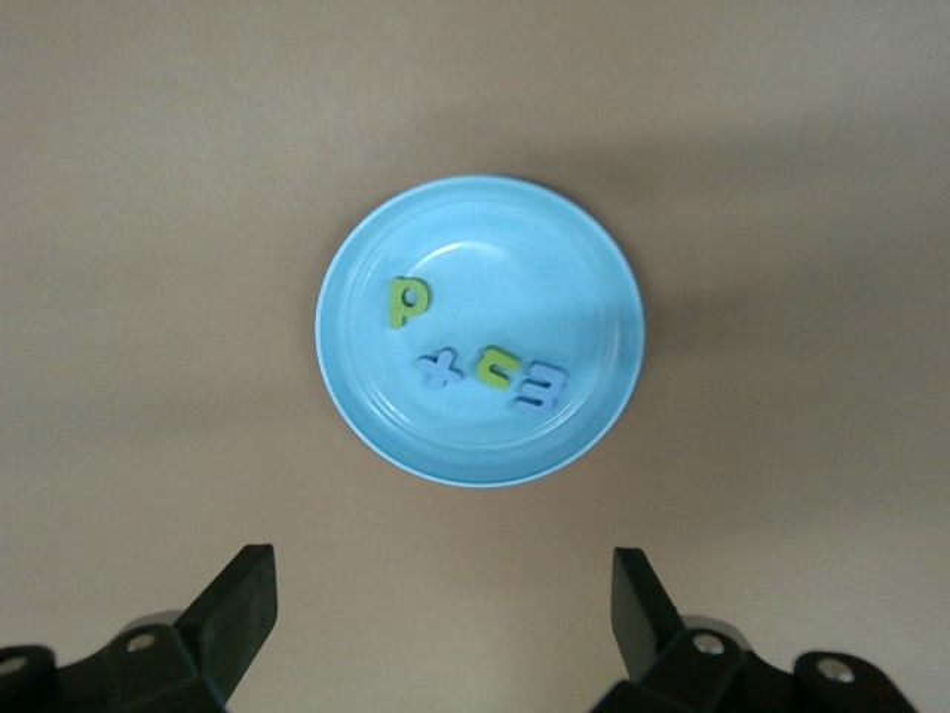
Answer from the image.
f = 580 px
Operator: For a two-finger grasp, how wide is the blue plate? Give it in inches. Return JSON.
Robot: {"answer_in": 7.8}
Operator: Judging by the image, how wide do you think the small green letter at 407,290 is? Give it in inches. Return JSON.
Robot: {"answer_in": 0.9}
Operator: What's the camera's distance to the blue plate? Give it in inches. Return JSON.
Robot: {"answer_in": 14.3}
